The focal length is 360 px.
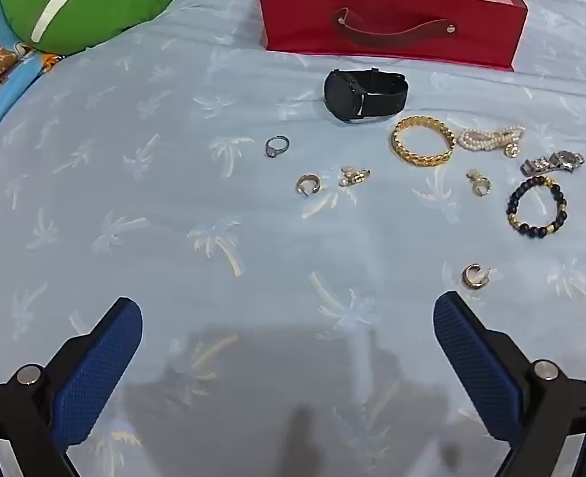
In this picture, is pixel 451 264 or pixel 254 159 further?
pixel 254 159

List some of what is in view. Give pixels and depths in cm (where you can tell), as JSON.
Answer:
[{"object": "black watch", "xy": [364, 94], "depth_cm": 28.5}, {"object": "black bead bracelet", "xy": [535, 206]}, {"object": "open red box", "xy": [392, 15], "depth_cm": 33.2}, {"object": "pearl bracelet", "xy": [491, 138]}, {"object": "silver watch", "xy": [552, 162], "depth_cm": 26.4}, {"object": "ring", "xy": [276, 146]}]

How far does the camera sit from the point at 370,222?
0.825ft

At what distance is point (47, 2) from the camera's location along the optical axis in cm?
40.5

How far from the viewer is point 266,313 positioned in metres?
0.22

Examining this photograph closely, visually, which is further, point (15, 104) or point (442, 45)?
point (15, 104)

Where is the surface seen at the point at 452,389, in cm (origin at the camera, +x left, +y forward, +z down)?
(-9.3, 18.2, 9.1)

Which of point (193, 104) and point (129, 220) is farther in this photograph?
point (193, 104)

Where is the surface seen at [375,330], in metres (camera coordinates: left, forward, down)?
(-0.050, 0.208, 0.056)

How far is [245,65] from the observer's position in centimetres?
38.1

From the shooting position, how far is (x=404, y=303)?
0.709 feet

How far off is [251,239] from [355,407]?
13.3 centimetres

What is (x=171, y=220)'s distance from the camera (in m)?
0.27

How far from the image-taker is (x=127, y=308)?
101mm

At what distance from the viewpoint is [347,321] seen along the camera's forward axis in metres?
0.21

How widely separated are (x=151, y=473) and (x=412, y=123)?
0.34m

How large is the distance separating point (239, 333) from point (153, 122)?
0.805 ft

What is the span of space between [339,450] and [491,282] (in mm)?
144
